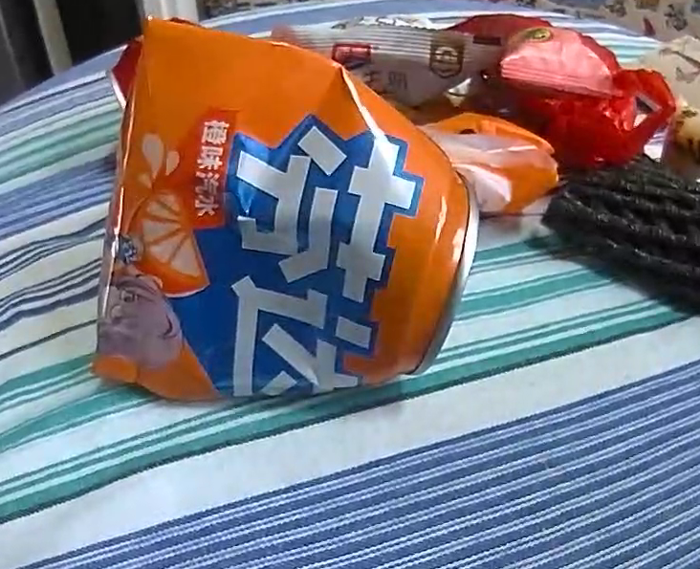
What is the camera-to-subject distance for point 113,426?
152 millimetres

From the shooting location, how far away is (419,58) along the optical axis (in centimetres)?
23.0

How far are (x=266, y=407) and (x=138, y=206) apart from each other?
2.49 inches

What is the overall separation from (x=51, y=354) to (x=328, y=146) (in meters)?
0.120

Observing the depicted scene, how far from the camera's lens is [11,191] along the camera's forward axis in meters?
0.279

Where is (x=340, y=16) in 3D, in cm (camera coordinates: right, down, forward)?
(-1.0, -22.1, 44.8)

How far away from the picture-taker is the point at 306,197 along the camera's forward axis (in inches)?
4.82

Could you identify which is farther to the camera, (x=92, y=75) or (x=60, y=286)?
(x=92, y=75)

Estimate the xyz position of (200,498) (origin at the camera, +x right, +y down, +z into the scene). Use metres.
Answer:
(-0.037, 0.051, 0.134)

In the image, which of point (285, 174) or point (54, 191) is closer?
point (285, 174)

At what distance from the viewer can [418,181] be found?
123mm

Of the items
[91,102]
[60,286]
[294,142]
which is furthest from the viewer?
[91,102]

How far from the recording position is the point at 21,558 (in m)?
0.122

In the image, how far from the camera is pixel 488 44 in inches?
8.71

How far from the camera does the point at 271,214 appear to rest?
0.124m

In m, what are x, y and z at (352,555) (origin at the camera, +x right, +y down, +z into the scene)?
(0.000, 0.059, 0.121)

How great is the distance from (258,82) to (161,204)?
1.33 inches

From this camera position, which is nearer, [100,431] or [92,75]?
[100,431]

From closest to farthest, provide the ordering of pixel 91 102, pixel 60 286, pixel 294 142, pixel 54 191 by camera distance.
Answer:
pixel 294 142 < pixel 60 286 < pixel 54 191 < pixel 91 102

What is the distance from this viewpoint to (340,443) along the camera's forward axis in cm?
14.4

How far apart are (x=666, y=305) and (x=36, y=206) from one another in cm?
27.5

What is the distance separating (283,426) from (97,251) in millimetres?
121

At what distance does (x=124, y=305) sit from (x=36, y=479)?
5.6 centimetres
